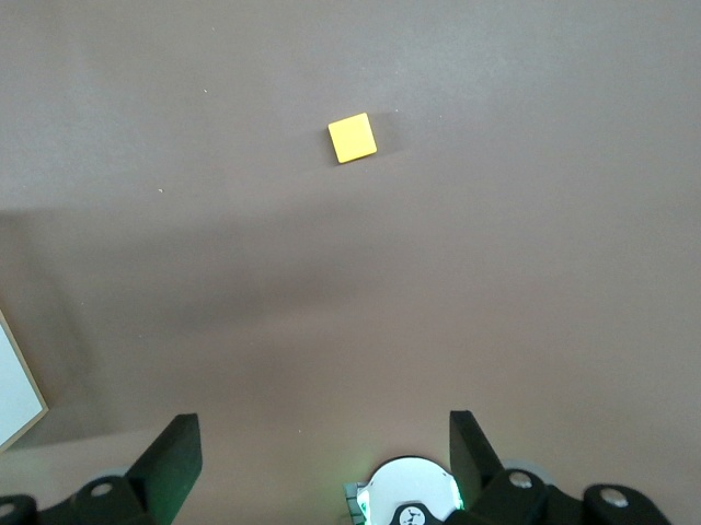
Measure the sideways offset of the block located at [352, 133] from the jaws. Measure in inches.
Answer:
Right by 0.5 inches.
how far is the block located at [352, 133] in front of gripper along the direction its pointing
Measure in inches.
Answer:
15.2 inches.
